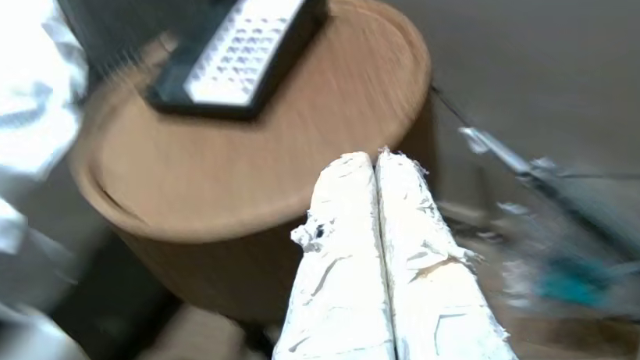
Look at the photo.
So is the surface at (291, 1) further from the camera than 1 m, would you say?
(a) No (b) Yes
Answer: (a) No
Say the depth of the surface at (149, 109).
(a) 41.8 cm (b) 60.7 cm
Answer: (b) 60.7 cm
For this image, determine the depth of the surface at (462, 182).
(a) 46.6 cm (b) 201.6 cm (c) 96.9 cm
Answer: (c) 96.9 cm
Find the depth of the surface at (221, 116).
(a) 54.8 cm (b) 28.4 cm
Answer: (a) 54.8 cm
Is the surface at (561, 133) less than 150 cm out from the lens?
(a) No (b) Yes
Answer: (b) Yes
